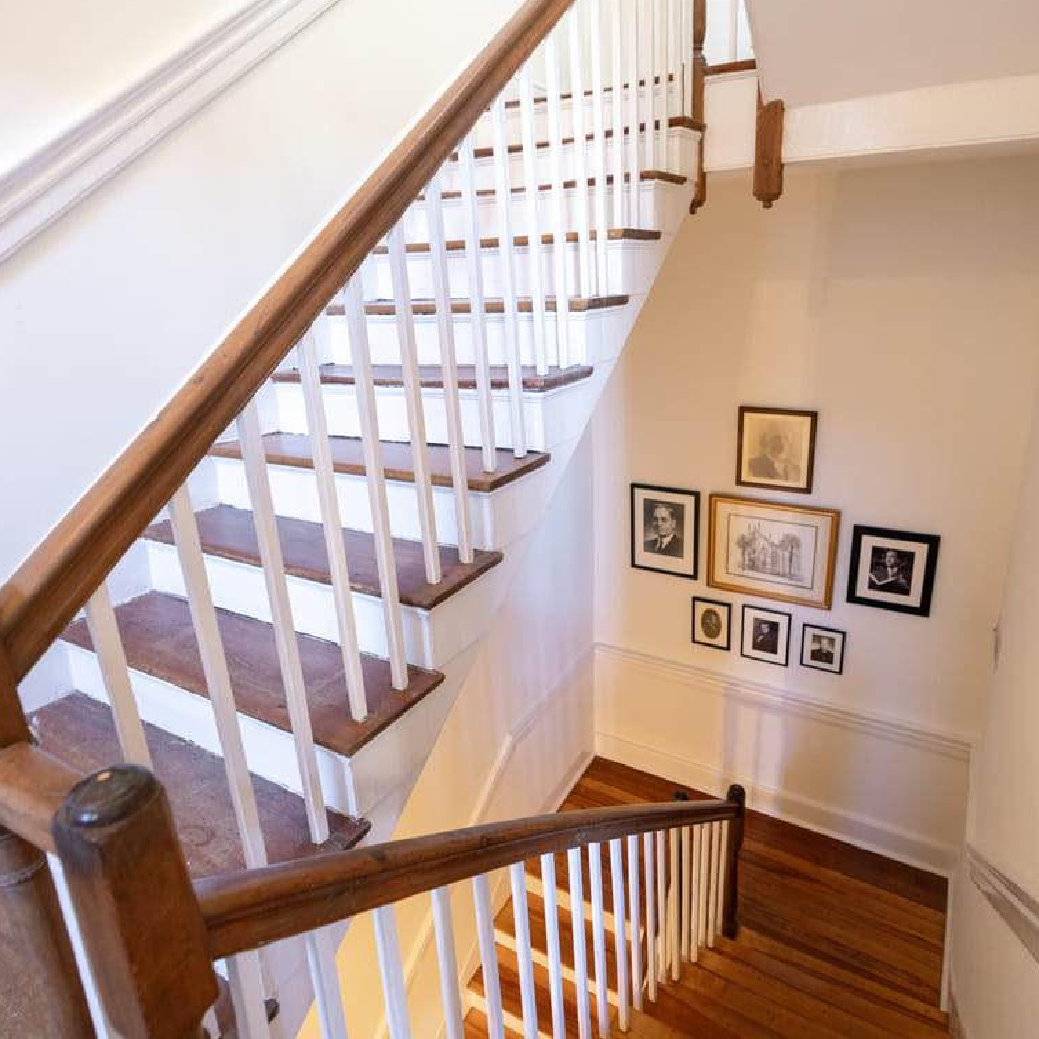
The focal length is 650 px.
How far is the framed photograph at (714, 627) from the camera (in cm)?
334.0
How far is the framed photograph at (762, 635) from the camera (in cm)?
320.8
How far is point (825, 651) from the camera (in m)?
3.068
